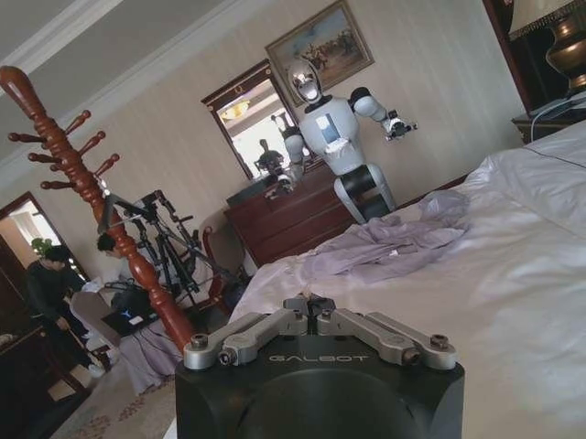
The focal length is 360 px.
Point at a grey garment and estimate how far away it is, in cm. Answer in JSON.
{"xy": [377, 251], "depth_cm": 117.0}
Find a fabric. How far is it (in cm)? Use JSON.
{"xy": [504, 293], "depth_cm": 70.7}
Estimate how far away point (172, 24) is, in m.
3.089
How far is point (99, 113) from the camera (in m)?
3.730
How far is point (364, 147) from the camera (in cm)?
343.0
